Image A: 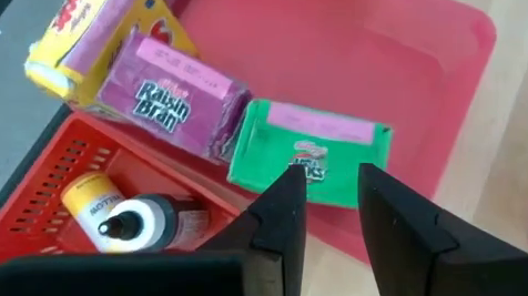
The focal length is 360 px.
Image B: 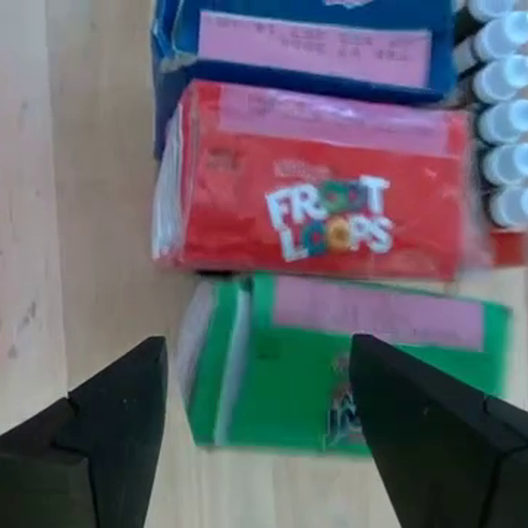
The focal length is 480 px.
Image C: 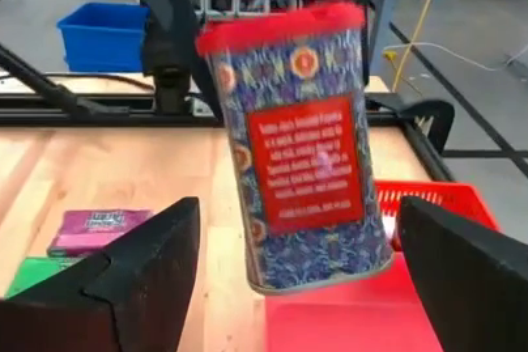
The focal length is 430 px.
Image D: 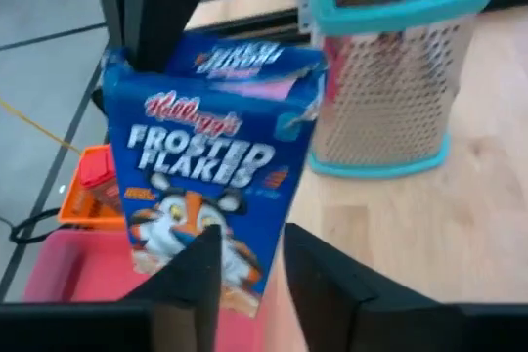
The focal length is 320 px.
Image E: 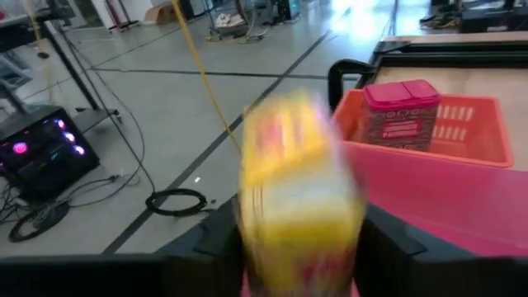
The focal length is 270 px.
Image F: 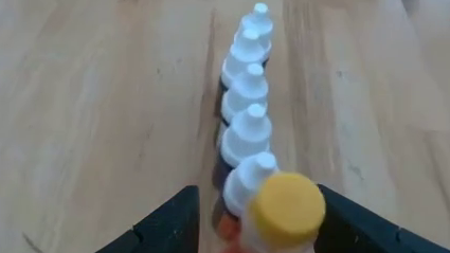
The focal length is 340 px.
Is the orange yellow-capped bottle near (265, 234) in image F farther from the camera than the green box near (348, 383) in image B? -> No.
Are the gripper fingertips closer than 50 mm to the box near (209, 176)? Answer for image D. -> Yes.
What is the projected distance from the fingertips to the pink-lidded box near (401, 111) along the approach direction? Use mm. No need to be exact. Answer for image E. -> 154 mm.
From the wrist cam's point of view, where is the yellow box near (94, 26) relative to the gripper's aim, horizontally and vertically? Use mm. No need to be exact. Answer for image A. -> 113 mm left and 35 mm up.
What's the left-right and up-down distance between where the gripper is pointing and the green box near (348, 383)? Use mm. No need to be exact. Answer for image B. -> 21 mm right and 7 mm down.
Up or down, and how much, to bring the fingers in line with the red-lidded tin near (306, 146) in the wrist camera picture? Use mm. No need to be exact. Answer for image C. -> 13 mm up.
